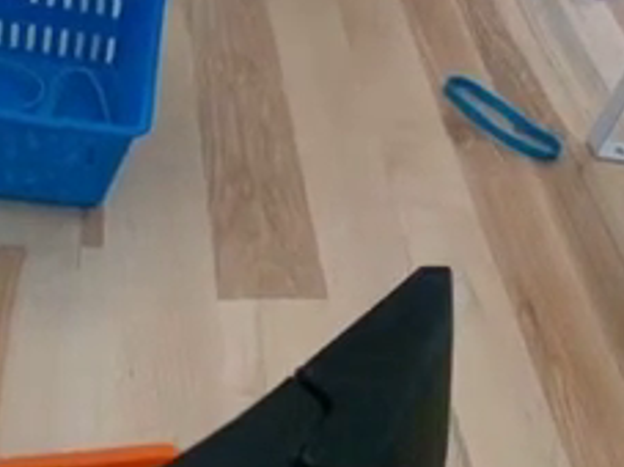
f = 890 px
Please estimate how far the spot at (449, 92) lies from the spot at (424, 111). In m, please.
0.025 metres
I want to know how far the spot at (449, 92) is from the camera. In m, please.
0.511 metres
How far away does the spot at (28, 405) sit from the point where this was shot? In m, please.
0.333 metres
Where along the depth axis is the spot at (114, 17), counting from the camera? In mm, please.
432 millimetres
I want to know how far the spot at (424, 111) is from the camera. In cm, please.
49.7 centimetres
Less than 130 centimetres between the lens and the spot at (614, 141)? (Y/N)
Y
